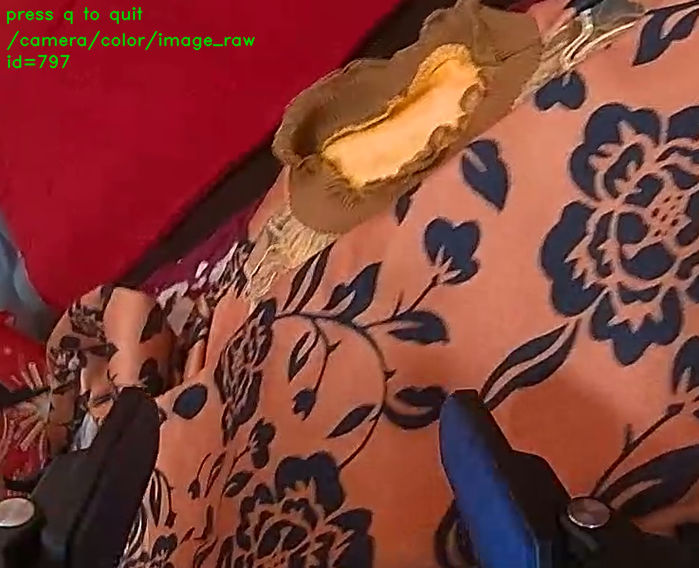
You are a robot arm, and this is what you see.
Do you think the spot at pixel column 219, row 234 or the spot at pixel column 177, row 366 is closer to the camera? I'd say the spot at pixel column 177, row 366.
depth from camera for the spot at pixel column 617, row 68 That's 166 millimeters.
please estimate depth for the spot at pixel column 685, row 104 Approximately 141 millimeters.
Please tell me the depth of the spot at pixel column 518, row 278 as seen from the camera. Its depth is about 168 millimeters.
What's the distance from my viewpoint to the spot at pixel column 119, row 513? It's roughly 88 millimeters from the lens.
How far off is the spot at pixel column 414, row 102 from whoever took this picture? I'd say 254 millimeters.
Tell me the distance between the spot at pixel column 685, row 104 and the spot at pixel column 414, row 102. 136 millimeters or so.
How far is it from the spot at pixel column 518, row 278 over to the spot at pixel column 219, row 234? Best guess: 347 millimeters.
